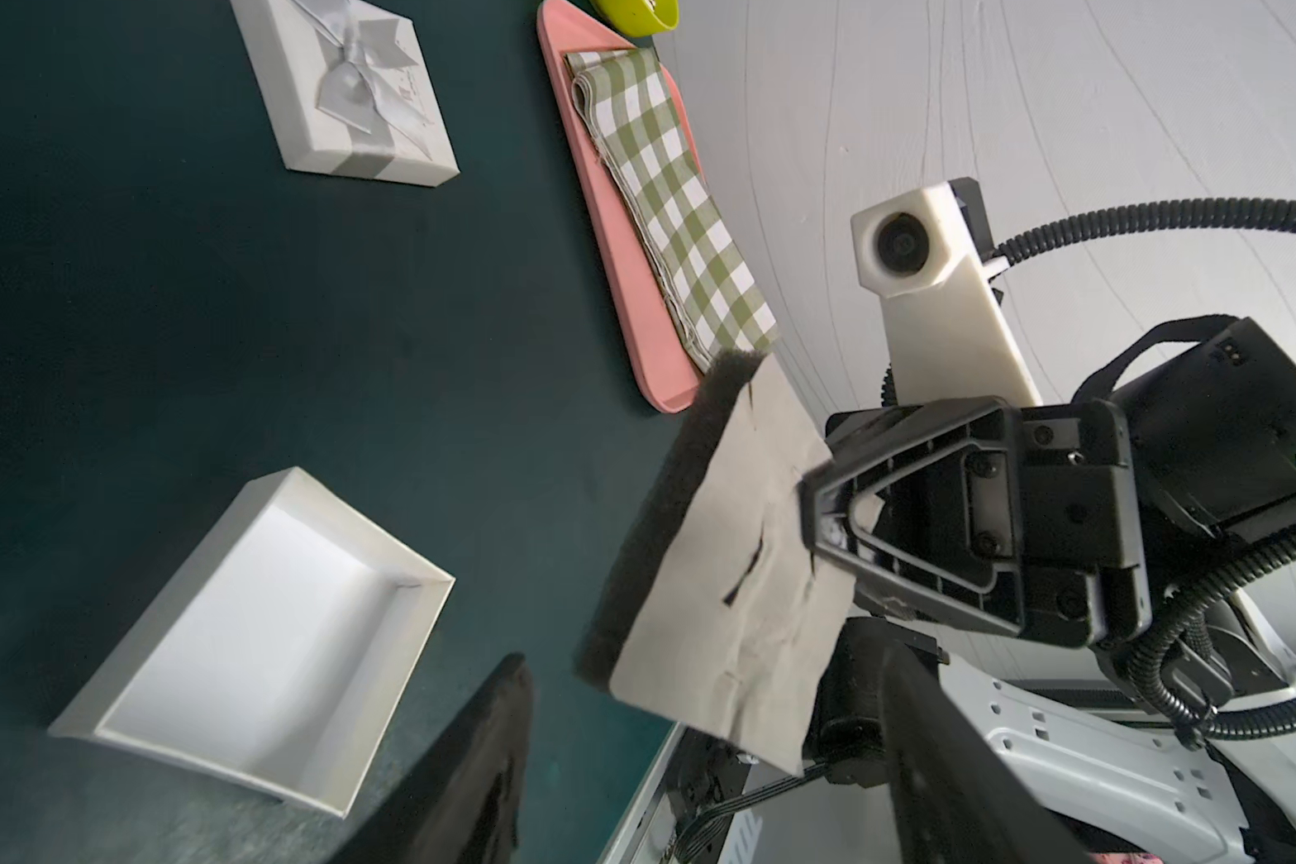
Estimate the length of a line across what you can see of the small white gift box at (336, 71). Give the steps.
True span ≈ 7.4 cm
Opposite edges: (262, 96), (418, 44)
Span in pixels = √((418 − 262)² + (96 − 44)²) = 164 px
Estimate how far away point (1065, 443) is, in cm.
16.1
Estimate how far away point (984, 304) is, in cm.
17.6
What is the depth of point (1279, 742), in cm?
25.1
